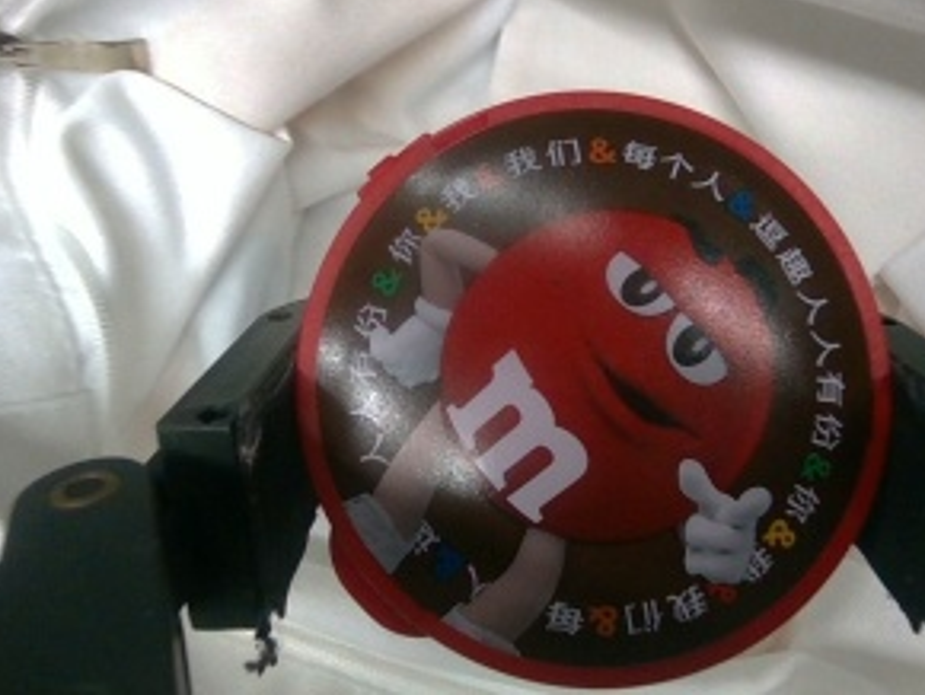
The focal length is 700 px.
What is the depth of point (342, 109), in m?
0.213
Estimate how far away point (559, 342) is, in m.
0.080
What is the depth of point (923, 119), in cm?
17.4
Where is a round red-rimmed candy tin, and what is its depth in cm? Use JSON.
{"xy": [594, 425], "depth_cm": 8.0}
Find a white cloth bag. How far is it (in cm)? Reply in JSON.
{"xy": [113, 202], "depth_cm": 16.3}
